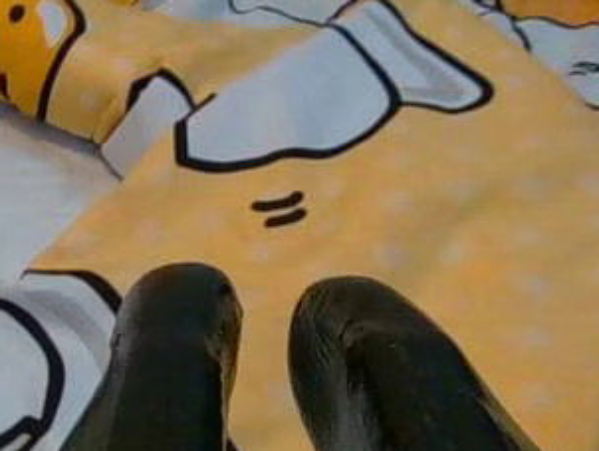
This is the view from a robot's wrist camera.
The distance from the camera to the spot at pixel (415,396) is 7.3 centimeters.
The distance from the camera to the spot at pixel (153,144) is 36.1 centimeters.
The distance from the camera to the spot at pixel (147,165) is 34.9 centimeters.
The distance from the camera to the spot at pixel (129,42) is 41.9 centimeters.
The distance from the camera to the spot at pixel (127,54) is 41.0 centimeters.
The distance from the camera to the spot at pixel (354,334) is 8.6 centimeters.
